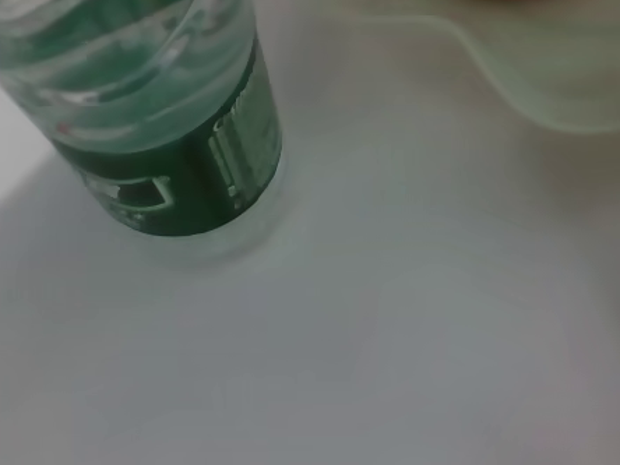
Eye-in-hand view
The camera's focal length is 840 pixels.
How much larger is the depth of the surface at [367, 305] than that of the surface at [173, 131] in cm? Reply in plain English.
The depth of the surface at [367, 305] exceeds that of the surface at [173, 131] by 6.6 cm.
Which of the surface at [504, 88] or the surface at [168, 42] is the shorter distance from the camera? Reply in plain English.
Of the surface at [504, 88] and the surface at [168, 42], the camera is closer to the surface at [168, 42].
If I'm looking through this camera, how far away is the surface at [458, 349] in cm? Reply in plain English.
Measured from the camera, the surface at [458, 349] is 24.7 cm away.
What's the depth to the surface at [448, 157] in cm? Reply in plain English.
Seen from the camera, the surface at [448, 157] lies at a depth of 27.1 cm.
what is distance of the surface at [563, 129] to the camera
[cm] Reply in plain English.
Along the camera's viewing axis, the surface at [563, 129] is 27.1 cm out.
